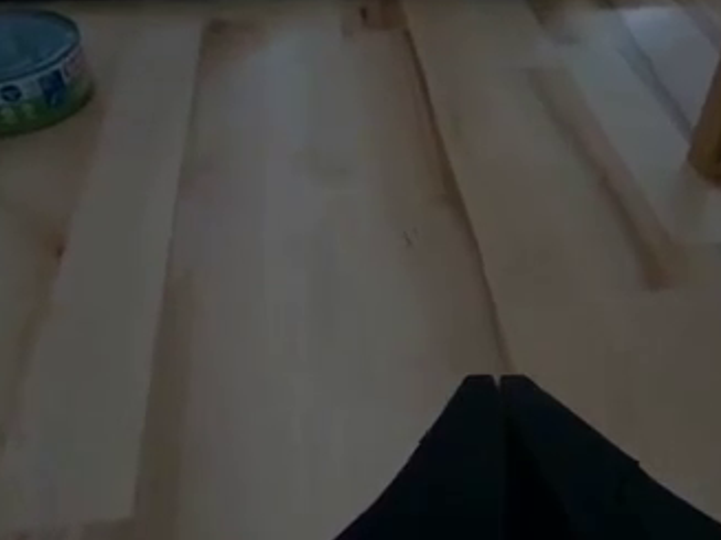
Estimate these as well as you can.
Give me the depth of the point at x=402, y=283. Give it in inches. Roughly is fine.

12 inches from the camera.

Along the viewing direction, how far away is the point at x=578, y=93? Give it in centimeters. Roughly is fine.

The camera is 42 centimeters from the point at x=578, y=93.

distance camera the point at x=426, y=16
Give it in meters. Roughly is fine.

About 0.50 meters from the camera.

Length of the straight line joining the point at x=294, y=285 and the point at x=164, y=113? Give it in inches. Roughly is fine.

That's roughly 6 inches.

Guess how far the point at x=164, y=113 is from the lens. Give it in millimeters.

That's 416 millimeters.

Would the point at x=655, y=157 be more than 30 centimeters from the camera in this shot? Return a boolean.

true

